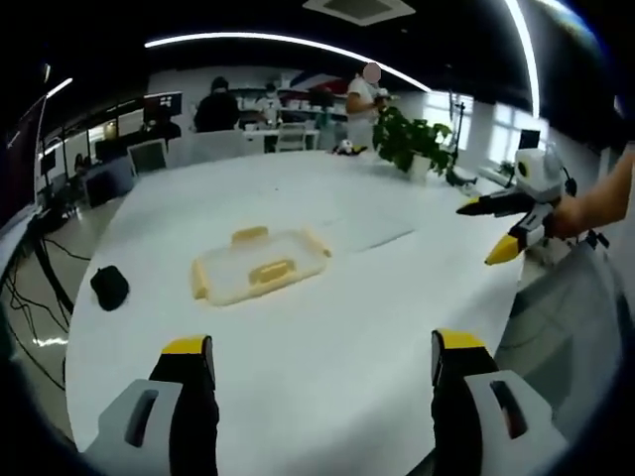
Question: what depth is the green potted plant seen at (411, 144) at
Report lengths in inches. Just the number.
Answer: 27.7

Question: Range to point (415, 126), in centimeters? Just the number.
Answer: 70.3

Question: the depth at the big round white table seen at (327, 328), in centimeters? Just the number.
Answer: 21.5

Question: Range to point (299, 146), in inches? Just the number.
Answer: 116.0

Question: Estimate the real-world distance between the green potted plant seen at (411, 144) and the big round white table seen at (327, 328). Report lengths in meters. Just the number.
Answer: 0.754

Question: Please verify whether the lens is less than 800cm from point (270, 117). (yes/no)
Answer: yes

